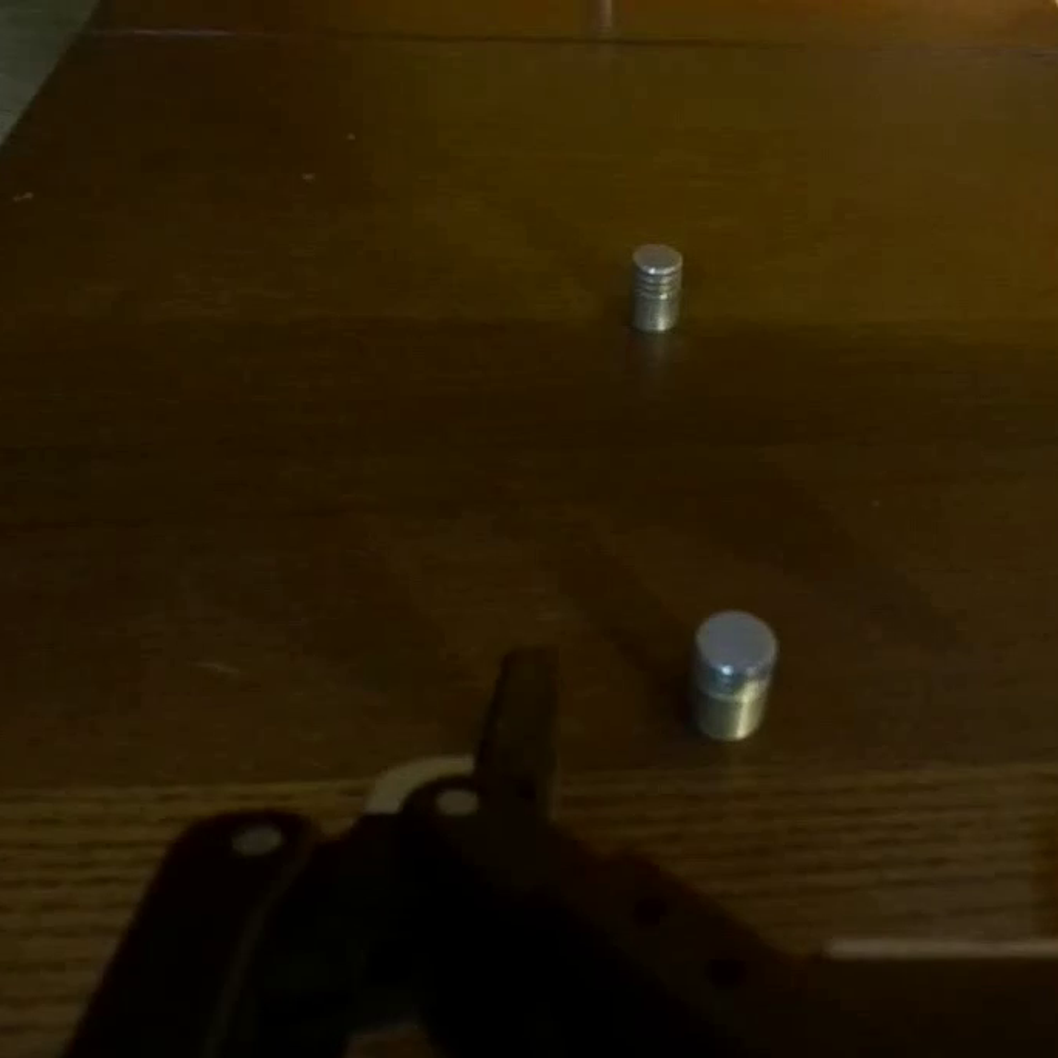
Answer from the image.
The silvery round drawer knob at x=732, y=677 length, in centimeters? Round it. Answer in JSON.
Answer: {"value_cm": 2}
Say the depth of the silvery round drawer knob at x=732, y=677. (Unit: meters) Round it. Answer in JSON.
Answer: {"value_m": 0.16}
